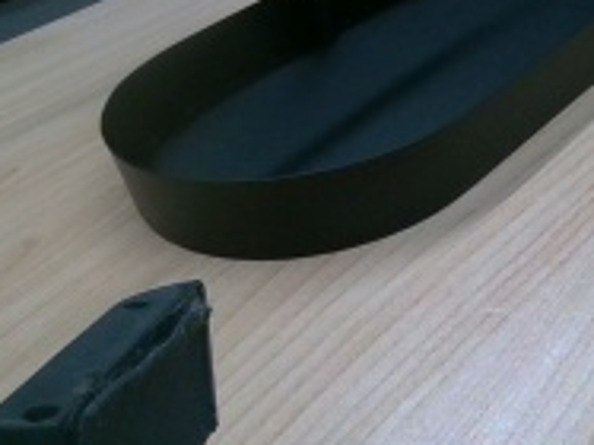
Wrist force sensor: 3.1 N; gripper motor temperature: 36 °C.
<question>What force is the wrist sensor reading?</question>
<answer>The wrist force sensor is reading 3.1 N.</answer>
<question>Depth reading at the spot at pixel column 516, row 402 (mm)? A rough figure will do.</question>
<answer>The depth at the spot at pixel column 516, row 402 is 162 mm.</answer>
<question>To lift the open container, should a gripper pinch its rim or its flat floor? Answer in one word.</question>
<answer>Rim</answer>
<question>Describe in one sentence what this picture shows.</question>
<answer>A dark, round-ended open container rests on a light wood-grain surface, with a dark gripper finger at the lower left.</answer>
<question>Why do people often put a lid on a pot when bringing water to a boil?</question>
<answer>A lid traps heat, so the water boils sooner.</answer>
